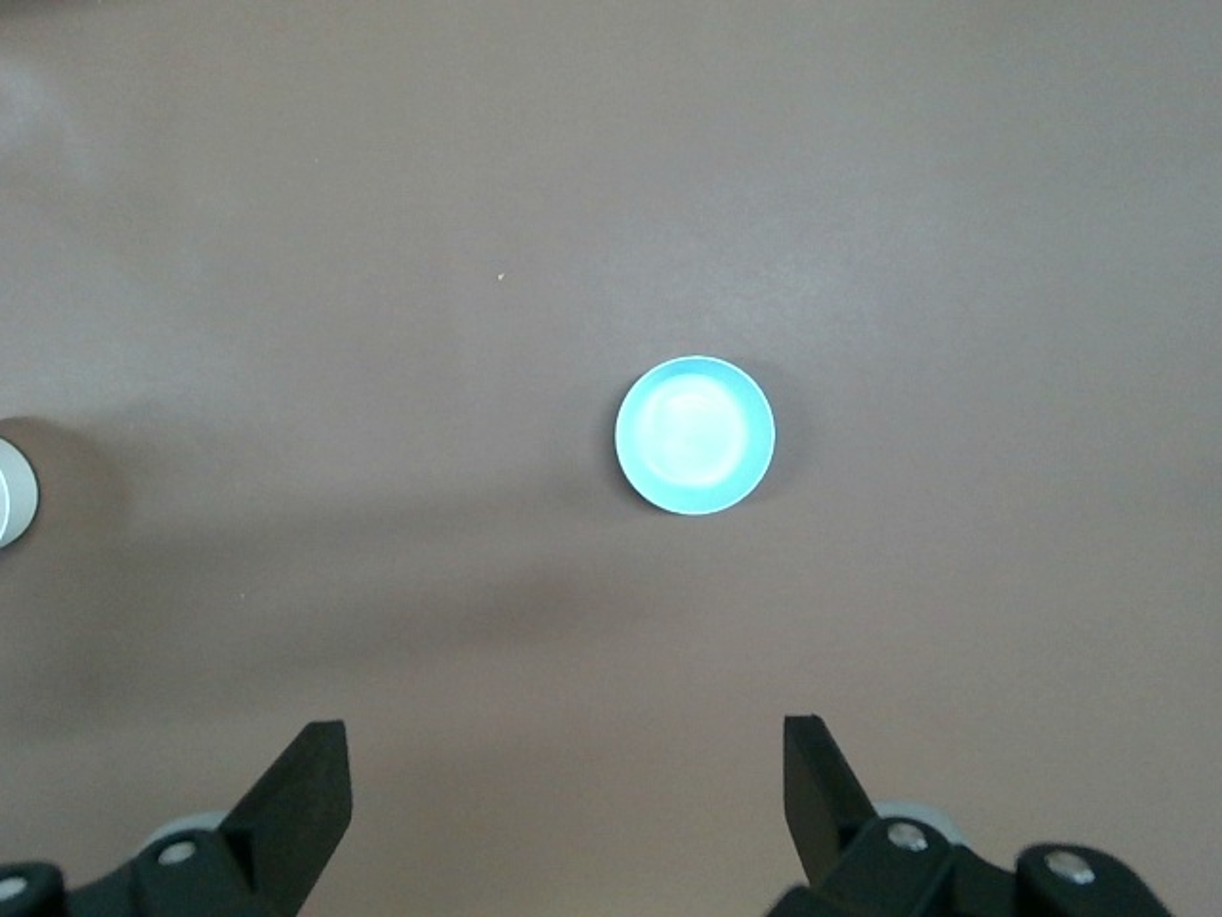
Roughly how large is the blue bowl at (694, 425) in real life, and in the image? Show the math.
True size ≈ 12.1 cm
Edges: (624, 471), (766, 400)
Size in the image = √((766 - 624)² + (471 - 400)²) = 159 px
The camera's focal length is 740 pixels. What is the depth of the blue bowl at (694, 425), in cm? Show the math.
Distance = focal length × true size / size in the image = 740 × 12.1 / 159 = 56.3 cm
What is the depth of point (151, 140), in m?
0.581
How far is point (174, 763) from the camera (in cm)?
64.3
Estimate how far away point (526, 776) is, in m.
0.634
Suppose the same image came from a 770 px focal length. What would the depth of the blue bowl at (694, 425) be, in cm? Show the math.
Distance = focal length × true size / size in the image = 770 × 12.1 / 159 = 58.6 cm
